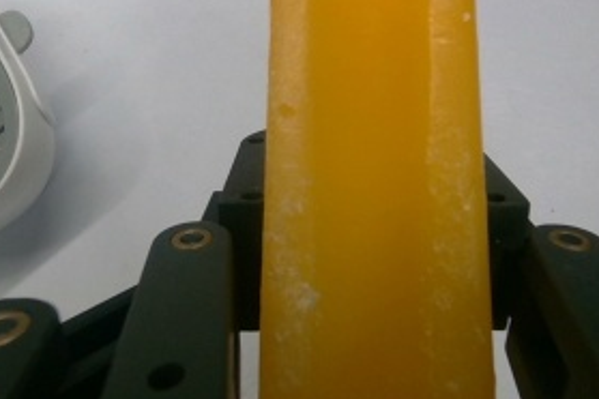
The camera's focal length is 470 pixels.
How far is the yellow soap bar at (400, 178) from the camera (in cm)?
7.4
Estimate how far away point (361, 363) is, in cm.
6.7
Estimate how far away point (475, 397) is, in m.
0.066
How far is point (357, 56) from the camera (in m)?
0.074
